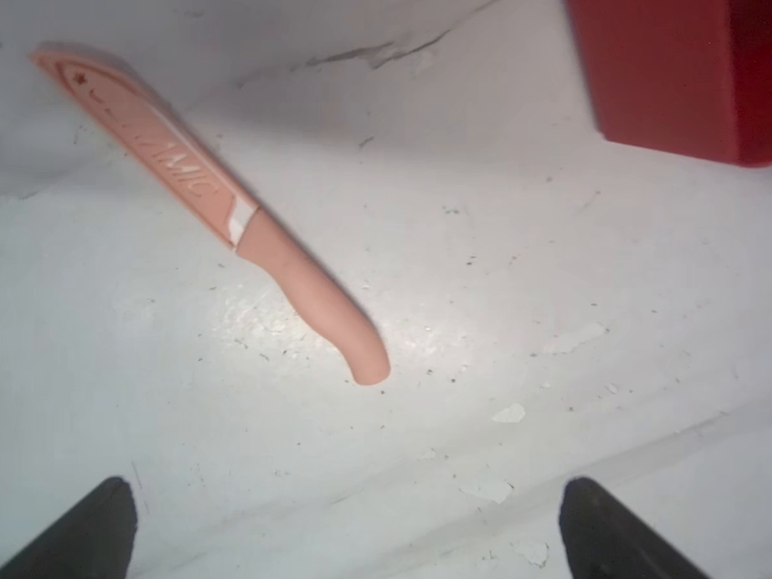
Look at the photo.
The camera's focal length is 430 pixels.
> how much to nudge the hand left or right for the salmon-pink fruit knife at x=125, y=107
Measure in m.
0.080 m left
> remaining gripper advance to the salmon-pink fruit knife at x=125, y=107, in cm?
9.5 cm
